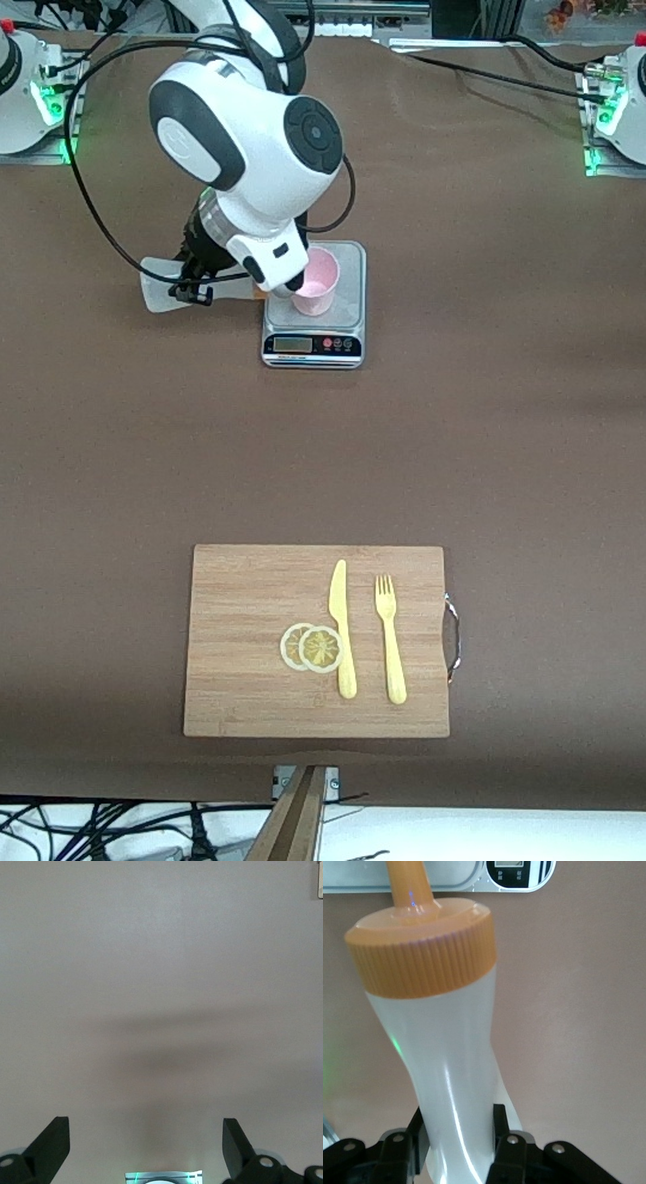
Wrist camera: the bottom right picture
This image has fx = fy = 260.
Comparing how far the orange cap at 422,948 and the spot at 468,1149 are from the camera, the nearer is the orange cap at 422,948.
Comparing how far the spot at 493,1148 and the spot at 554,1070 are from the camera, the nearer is the spot at 493,1148.
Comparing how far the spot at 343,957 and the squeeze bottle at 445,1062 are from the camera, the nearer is the squeeze bottle at 445,1062.
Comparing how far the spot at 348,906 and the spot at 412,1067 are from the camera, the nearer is the spot at 412,1067.
